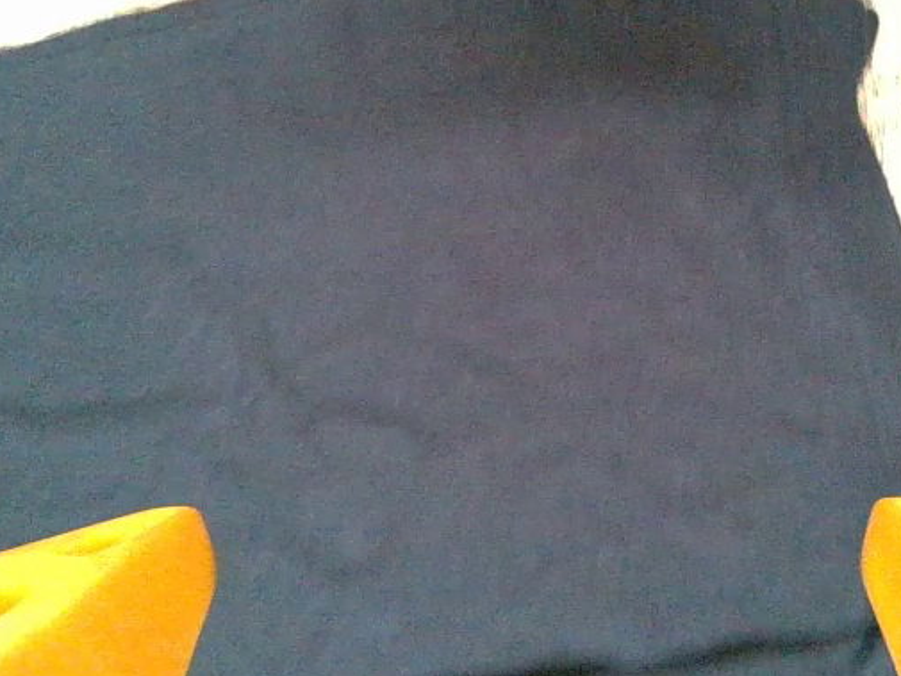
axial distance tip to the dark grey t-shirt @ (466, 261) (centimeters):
12.8
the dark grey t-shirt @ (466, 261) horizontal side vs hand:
left
